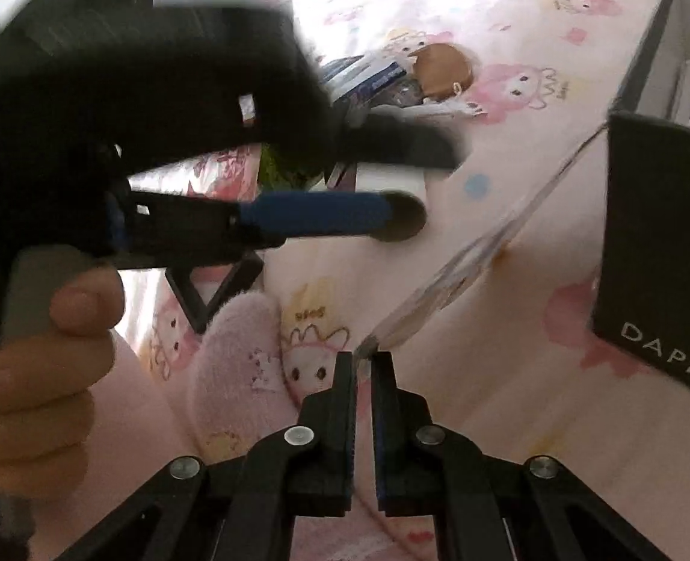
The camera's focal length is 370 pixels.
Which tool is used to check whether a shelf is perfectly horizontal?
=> A spirit level
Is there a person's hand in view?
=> Yes, on the left.
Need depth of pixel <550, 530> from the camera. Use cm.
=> about 4.9 centimetres
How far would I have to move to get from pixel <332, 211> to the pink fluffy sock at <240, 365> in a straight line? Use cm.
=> about 9.7 centimetres
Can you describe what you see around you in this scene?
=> My black jaws are at the bottom, closed on a thin, whitish strip that stretches toward a dark box on the right. A hand on the left holds another dark gripper with a blue part, and the surface below is pale pink fabric printed with cartoon characters. Behind it are a foot in fuzzy pink and a small pile of assorted items.
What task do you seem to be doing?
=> Pulling a thin strip by a dark box
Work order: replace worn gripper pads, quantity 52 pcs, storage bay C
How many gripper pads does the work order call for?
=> 52 pcs
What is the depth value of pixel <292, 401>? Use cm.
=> about 17.1 centimetres
